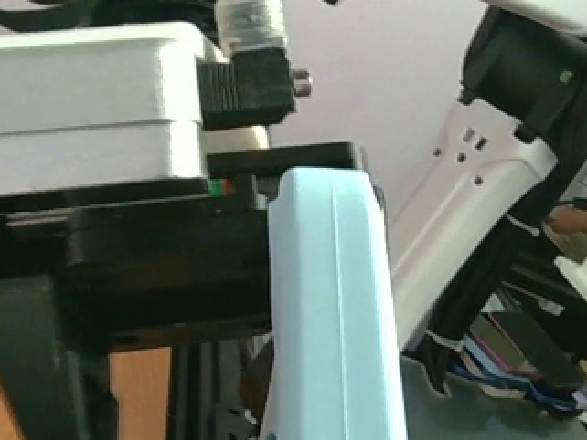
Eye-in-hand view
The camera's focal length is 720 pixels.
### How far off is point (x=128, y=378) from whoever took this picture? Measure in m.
0.607 m.

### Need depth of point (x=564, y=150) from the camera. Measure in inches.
16.3 in.

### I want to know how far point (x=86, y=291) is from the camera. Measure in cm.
18.1 cm.

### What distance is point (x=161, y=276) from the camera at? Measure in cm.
17.6 cm.

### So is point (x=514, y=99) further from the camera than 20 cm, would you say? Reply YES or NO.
YES.

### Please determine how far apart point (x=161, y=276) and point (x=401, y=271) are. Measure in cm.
28.6 cm.

